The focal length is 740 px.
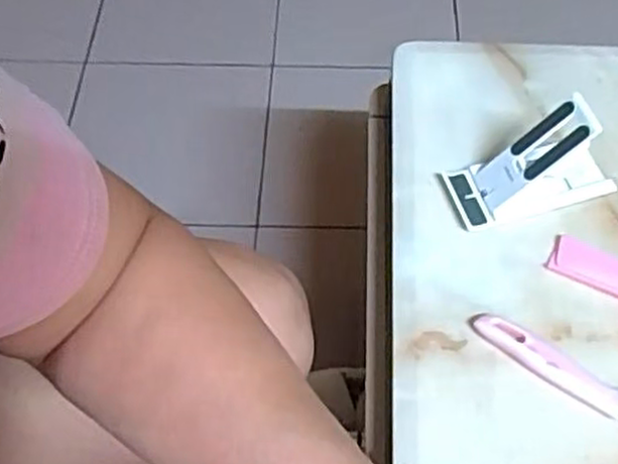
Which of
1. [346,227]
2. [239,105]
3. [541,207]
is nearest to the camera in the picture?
[541,207]

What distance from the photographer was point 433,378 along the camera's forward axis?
47.1 centimetres

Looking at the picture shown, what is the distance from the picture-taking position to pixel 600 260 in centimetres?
50.3

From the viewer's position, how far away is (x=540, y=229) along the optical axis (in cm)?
52.4

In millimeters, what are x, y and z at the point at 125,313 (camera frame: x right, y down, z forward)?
(-82, 37, 336)

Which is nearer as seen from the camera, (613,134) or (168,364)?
(168,364)

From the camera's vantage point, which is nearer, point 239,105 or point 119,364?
point 119,364

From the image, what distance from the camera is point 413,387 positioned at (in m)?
0.468

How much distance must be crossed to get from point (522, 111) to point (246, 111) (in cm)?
63.1

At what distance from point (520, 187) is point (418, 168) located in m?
0.076

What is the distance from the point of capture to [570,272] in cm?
50.3

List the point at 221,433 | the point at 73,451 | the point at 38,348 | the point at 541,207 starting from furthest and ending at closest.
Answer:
the point at 541,207
the point at 73,451
the point at 38,348
the point at 221,433

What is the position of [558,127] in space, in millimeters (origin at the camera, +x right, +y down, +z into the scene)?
(168, -70, 493)

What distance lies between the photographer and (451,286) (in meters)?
0.502

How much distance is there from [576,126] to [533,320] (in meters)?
0.132

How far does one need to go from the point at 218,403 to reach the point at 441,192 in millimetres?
282

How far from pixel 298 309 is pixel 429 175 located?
16.4cm

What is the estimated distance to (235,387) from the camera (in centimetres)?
32.1

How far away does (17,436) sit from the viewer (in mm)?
425

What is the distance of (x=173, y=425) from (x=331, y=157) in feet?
2.431

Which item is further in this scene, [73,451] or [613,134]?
[613,134]

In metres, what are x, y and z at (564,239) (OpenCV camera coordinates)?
(0.179, 0.005, 0.515)

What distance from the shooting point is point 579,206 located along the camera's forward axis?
53.2 centimetres
